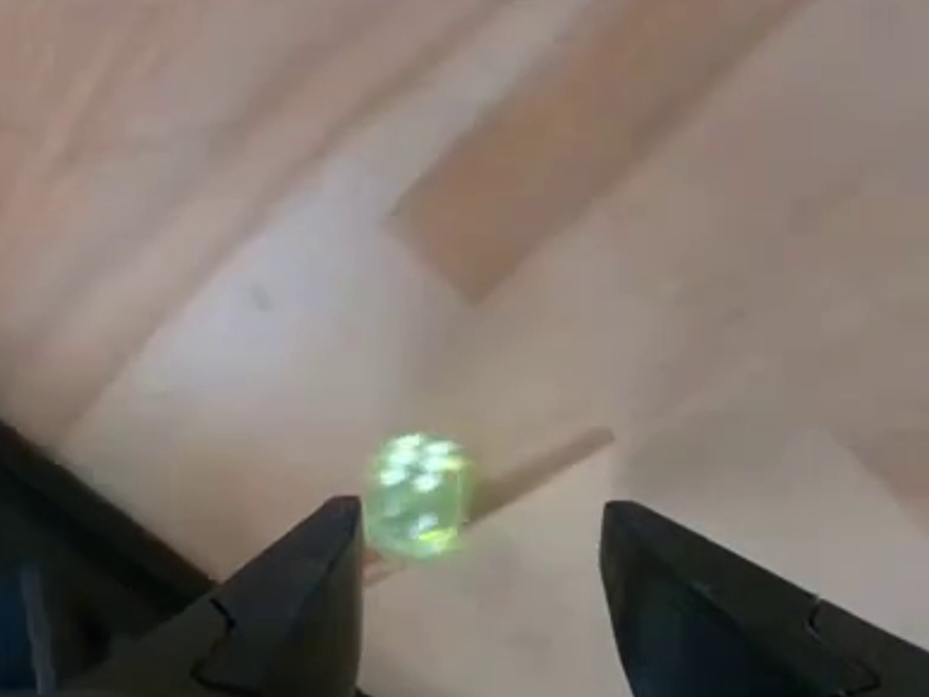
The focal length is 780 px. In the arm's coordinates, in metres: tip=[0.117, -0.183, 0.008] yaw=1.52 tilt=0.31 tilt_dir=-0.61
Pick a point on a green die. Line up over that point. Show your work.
Green die: at (420, 494)
Where the gripper would land: (484, 482)
Error right in the image: about -0.009 m
Error up in the image: about 0.001 m
Image right, in the arm's axes = (cos(yaw), sin(yaw)) = (cos(1.52), sin(1.52)) = (0.051, 0.999)
Image up, in the arm's axes = (-sin(yaw), cos(yaw)) = (-0.999, 0.051)
Move = error right * image right + error up * image up = -0.009 * (0.051, 0.999) + 0.001 * (-0.999, 0.051) = (-0.001, -0.009) m
Goal = tip + move = (0.117, -0.183) + (-0.001, -0.009) = (0.116, -0.192) m
Distance to move = sqrt((-0.001)^2 + (-0.009)^2) = 0.009 m
Lined up already (within 0.02 m)? 0.009 < 0.02, so yes
